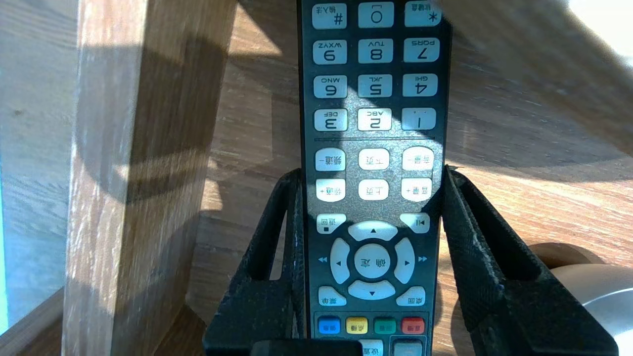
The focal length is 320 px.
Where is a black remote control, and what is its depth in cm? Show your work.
Pixel: (375, 98)
Endpoints: (302, 177), (442, 177)
Size in pixels = 442 − 302 = 140 px
True size ≈ 4.6 cm
Depth = focal length × true size / size in pixels = 320 × 4.6 / 140 = 10.5 cm
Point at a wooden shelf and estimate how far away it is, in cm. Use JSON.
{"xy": [519, 162], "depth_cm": 13.5}
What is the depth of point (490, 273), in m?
0.077
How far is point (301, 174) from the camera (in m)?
0.107
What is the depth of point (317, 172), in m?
0.106
